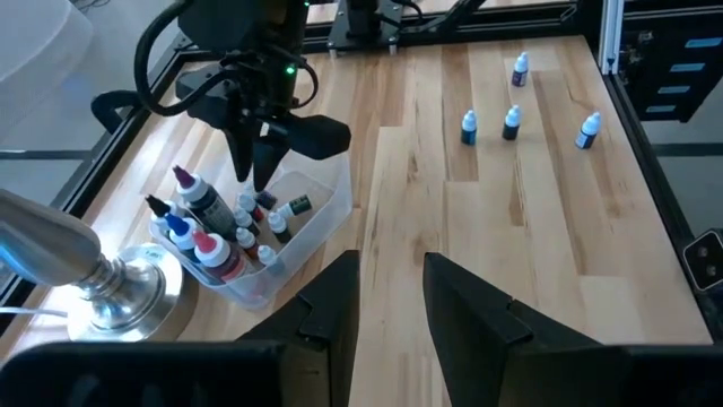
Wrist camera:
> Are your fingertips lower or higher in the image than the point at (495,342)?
The fingertips are higher in the image.
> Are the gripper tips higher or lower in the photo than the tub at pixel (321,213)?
In the photo, the gripper tips appear lower than the tub at pixel (321,213).
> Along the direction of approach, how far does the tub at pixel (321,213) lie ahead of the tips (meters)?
About 0.284 m along the axis.
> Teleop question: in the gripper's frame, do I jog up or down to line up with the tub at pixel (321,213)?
It's down in the gripper's frame.
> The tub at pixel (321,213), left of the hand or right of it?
Left!
